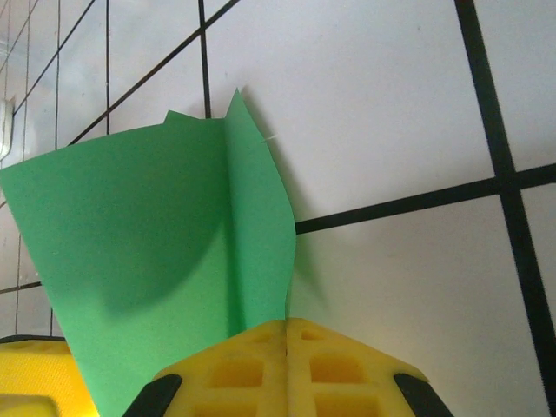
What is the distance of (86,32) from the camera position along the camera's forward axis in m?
0.258

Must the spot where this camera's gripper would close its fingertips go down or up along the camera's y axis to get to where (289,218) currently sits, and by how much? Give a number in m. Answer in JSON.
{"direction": "up", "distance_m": 0.032}

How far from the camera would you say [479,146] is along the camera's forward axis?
7.9 cm

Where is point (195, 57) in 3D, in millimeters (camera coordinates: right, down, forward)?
(-38, -72, 158)

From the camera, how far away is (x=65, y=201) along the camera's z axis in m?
0.095

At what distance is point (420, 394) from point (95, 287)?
0.089m

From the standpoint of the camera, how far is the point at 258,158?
11.8 centimetres

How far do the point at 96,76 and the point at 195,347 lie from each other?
21.1cm

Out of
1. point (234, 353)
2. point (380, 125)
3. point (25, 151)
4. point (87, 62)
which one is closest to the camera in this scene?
point (234, 353)

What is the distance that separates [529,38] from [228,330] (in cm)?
11.5

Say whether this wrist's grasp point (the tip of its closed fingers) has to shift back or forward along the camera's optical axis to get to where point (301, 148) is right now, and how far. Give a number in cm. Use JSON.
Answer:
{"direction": "forward", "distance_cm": 2.0}

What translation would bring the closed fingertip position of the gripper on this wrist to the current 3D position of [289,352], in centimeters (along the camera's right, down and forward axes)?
(0.0, -0.5, -2.2)

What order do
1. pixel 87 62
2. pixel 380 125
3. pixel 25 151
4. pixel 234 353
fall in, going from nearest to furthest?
pixel 234 353, pixel 380 125, pixel 87 62, pixel 25 151

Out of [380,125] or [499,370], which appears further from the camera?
[380,125]

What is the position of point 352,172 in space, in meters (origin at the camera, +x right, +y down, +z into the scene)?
(0.022, -0.012, 0.100)

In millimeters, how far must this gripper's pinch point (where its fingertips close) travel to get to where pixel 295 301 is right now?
18

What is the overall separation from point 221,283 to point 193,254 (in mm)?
15

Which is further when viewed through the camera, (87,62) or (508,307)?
(87,62)

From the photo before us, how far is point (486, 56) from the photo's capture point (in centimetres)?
7.9

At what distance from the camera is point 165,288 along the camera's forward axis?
0.345ft

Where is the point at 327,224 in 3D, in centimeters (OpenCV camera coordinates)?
(1.5, 0.4, 10.4)

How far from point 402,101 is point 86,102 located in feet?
0.777

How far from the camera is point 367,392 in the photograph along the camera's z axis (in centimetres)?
5.8

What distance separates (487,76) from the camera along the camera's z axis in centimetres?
7.9

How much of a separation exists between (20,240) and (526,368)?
40.5cm

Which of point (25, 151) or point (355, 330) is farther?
point (25, 151)

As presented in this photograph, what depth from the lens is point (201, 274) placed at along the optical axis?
4.39 inches
